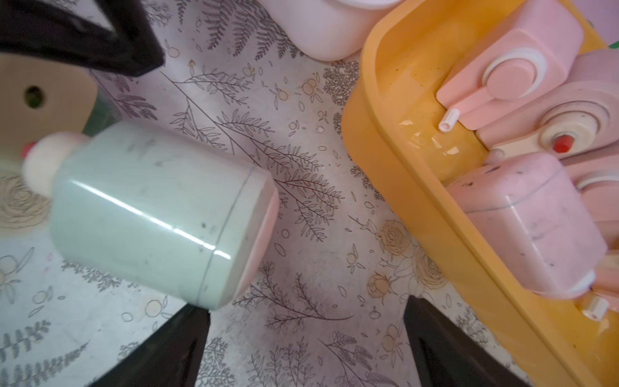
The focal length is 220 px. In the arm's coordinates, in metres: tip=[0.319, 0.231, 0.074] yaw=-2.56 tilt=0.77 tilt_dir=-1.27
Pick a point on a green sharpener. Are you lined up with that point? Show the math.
Green sharpener: at (151, 214)
Going straight down, the gripper lands at: (283, 291)
Error right in the image ≈ -0.058 m
Error up in the image ≈ 0.033 m
Image right, in the arm's axes = (cos(yaw), sin(yaw)) = (cos(-2.56), sin(-2.56)) = (-0.836, -0.549)
Image up, in the arm's axes = (-sin(yaw), cos(yaw)) = (0.549, -0.836)
Move = error right × image right + error up × image up = -0.058 × (-0.836, -0.549) + 0.033 × (0.549, -0.836) = (0.067, 0.004) m
Goal = tip + move = (0.319, 0.231) + (0.067, 0.004) = (0.386, 0.235) m
Distance to move = √(0.067² + 0.004²) = 0.067 m
Lined up (within 0.02 m)? 0.067 ≥ 0.02, so no
